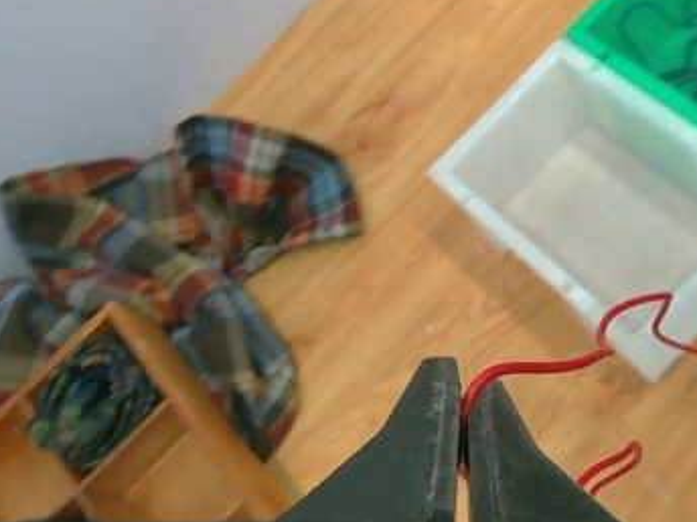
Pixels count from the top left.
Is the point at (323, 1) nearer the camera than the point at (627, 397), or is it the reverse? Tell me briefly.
Closer: the point at (627, 397)
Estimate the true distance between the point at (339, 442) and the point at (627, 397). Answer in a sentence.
I get 193 millimetres.
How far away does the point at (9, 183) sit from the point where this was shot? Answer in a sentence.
The point at (9, 183) sits about 713 millimetres away.
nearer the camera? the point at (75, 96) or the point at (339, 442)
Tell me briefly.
The point at (339, 442), by the look of it.
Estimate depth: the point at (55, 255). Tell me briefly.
Roughly 723 millimetres.
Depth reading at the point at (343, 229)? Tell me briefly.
Somewhere near 636 millimetres.
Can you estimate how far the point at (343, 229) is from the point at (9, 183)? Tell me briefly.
Somewhere around 269 millimetres.
